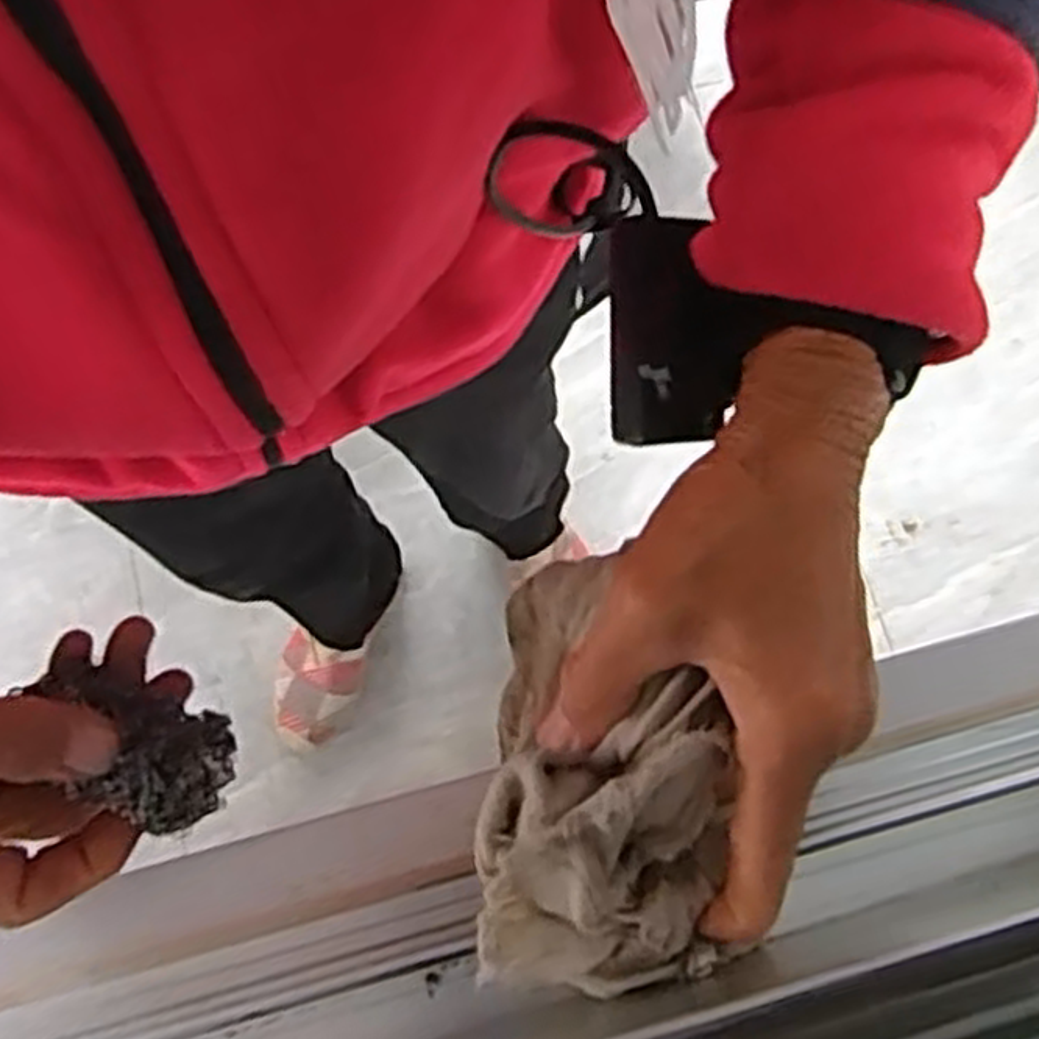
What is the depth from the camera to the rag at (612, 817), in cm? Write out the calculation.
Opposite edges: (615, 556), (577, 992)
True size across the line of sight ≈ 12.1 cm
Apparent size = √((615 − 577)² + (992 − 556)²) = 438 px
Focal length ≈ 1120 px
Depth = focal length × true size / apparent size = 1120 × 12.1 / 438 = 30.9 cm
